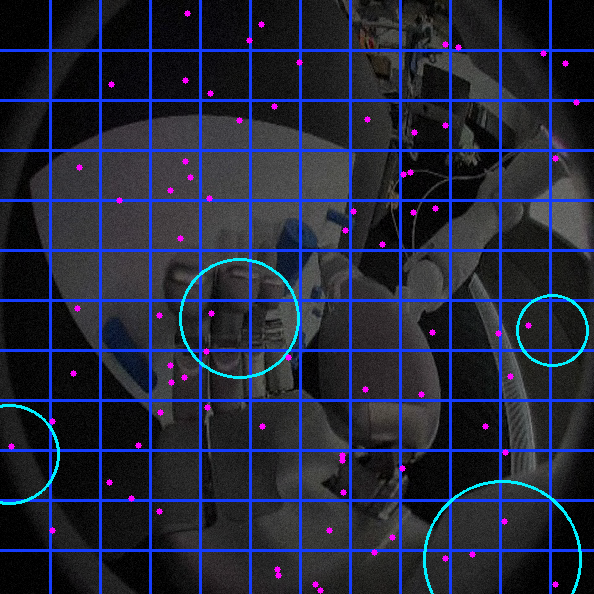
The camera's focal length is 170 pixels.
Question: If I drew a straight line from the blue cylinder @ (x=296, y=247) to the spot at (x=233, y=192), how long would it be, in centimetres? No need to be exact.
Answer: 6

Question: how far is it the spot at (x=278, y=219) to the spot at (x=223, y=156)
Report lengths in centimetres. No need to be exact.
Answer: 8

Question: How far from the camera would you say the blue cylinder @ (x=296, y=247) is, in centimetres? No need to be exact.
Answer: 14

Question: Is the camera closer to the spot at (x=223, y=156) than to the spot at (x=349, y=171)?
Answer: yes

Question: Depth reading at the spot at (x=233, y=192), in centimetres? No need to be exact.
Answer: 11

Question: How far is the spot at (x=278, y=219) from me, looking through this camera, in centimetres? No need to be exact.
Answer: 16

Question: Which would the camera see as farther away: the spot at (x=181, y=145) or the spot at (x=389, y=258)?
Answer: spot at (x=389, y=258)

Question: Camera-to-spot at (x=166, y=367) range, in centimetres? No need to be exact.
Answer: 11

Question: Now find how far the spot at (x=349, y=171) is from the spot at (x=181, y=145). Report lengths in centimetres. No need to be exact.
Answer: 27

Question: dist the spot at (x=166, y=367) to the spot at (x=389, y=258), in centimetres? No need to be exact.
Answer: 241

